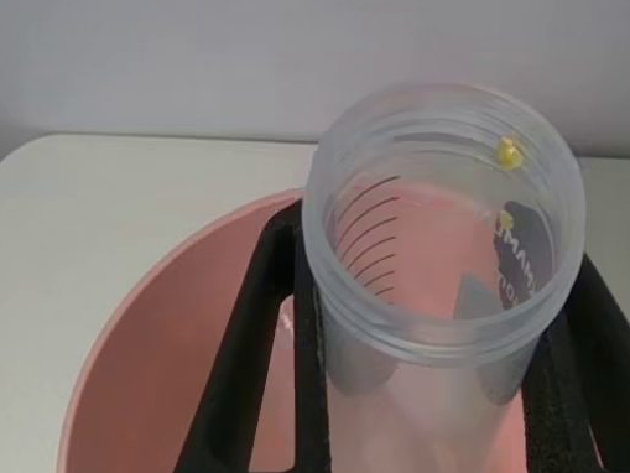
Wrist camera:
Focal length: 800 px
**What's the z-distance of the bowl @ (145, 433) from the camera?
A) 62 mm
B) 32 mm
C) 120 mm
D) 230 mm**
D) 230 mm

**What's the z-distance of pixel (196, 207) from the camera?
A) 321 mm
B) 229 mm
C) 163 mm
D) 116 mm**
A) 321 mm

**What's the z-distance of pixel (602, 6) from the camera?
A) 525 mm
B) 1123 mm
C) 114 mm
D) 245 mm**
D) 245 mm

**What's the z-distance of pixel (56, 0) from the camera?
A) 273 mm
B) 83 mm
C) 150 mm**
A) 273 mm

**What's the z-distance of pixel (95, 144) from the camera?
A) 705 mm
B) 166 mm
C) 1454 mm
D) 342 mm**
D) 342 mm

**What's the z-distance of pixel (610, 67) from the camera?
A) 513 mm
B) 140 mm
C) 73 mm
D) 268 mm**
D) 268 mm

